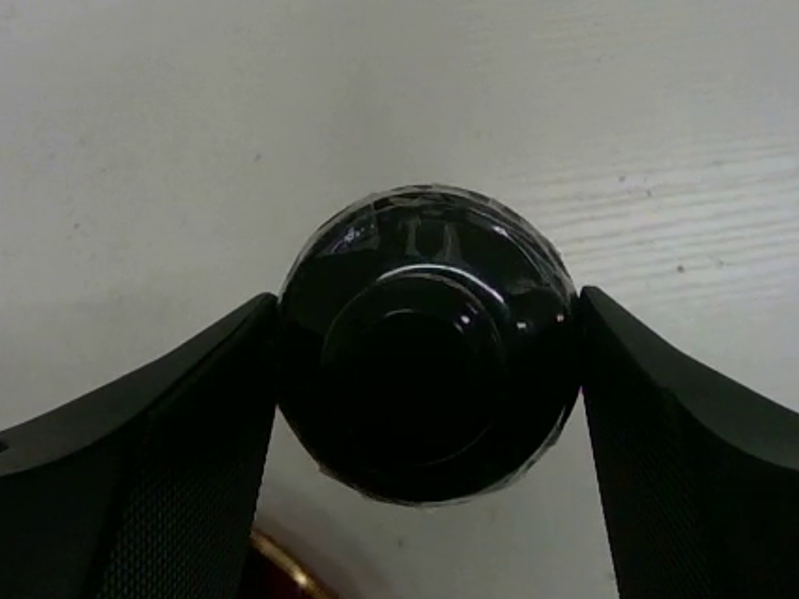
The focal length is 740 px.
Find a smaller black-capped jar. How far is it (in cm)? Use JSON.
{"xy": [433, 375], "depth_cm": 11.8}
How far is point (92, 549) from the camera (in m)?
0.071
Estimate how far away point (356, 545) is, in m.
0.259
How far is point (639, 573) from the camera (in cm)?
10.2
